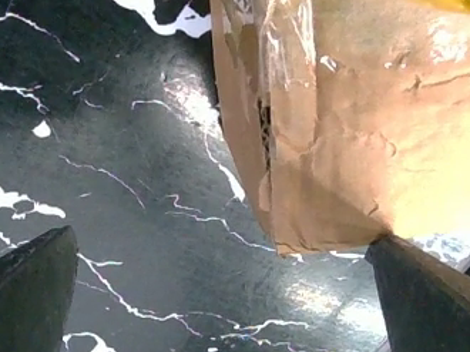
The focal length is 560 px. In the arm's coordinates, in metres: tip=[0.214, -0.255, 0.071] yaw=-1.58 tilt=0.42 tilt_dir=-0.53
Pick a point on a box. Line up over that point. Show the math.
Box: at (380, 111)
Going straight down, the gripper lands at: (193, 141)
Error right in the picture ≈ 0.030 m
Error up in the picture ≈ 0.042 m
Picture right, in the arm's axes = (cos(yaw), sin(yaw)) = (cos(-1.58), sin(-1.58)) = (-0.009, -1.000)
Picture up, in the arm's axes = (-sin(yaw), cos(yaw)) = (1.000, -0.009)
Move = error right × picture right + error up × picture up = 0.030 × (-0.009, -1.000) + 0.042 × (1.000, -0.009) = (0.042, -0.030) m
Target = tip + move = (0.214, -0.255) + (0.042, -0.030) = (0.256, -0.285) m
Length of the move = √(0.042² + (-0.030)²) = 0.052 m
Already lined up (within 0.02 m)? 0.052 ≥ 0.02, so no
